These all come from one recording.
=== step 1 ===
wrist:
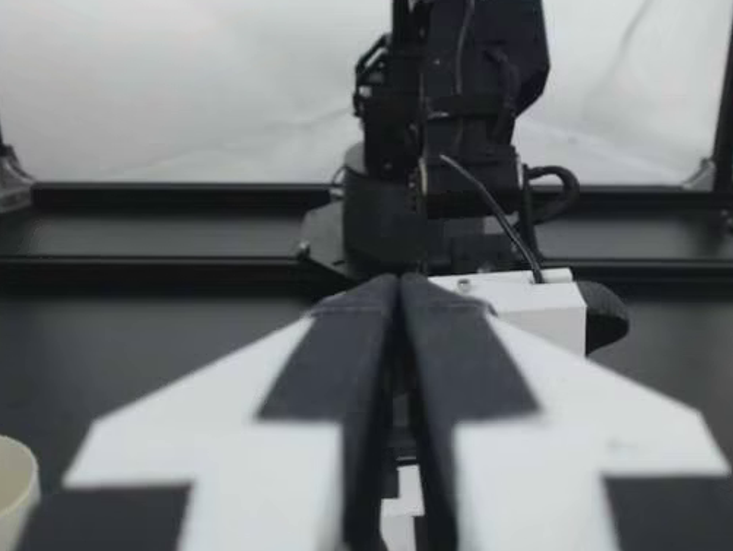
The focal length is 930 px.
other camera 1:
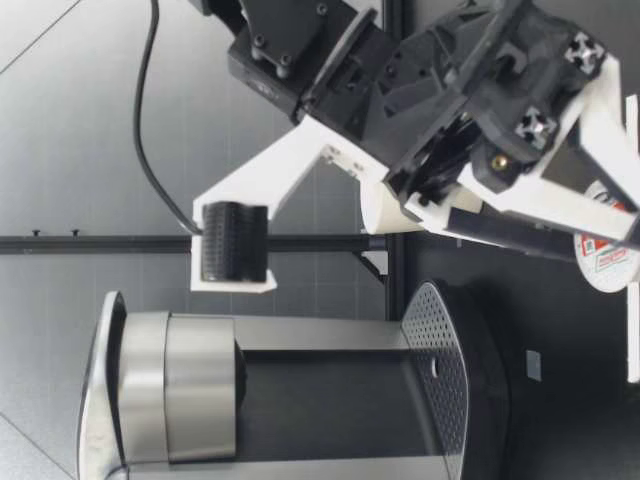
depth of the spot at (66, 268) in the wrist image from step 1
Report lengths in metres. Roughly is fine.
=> roughly 0.75 m
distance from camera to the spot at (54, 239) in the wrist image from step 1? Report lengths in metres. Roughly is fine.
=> roughly 0.81 m
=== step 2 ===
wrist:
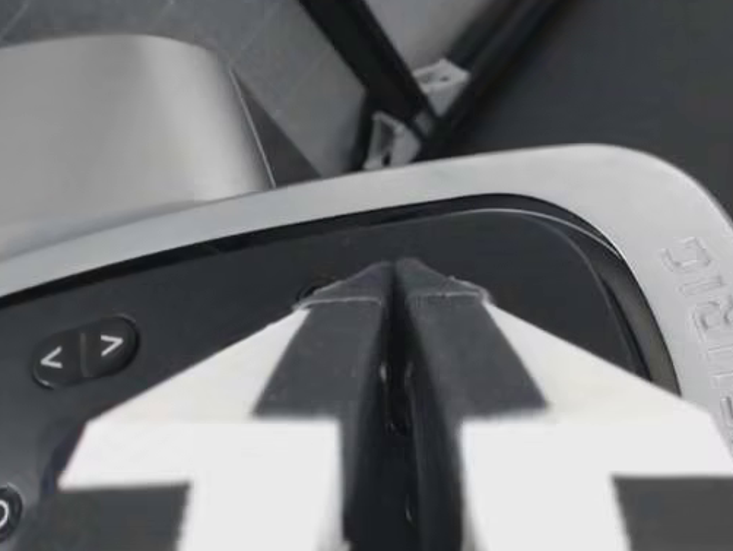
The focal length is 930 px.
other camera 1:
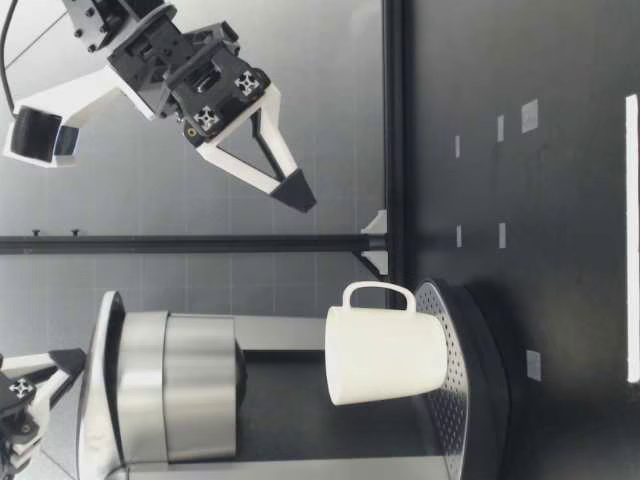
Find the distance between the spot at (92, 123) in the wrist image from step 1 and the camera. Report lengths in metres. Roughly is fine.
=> roughly 0.90 m
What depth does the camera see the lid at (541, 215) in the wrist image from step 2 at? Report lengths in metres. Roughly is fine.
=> roughly 0.17 m
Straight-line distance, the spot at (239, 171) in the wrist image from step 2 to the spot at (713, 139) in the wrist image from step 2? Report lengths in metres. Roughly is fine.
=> roughly 0.30 m
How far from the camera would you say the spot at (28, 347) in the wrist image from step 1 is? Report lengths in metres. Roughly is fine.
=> roughly 0.67 m
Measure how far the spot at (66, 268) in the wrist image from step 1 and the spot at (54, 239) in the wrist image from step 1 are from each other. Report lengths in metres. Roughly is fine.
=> roughly 0.07 m
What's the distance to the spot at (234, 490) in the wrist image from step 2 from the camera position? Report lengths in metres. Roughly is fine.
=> roughly 0.06 m
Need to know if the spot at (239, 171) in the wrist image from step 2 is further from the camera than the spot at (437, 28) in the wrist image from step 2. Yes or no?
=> no
